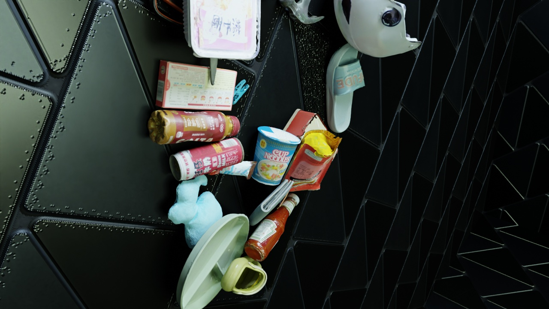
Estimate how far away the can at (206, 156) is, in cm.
74.3
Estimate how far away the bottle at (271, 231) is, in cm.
96.1
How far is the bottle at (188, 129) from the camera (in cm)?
71.3
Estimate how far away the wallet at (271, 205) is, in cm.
90.2
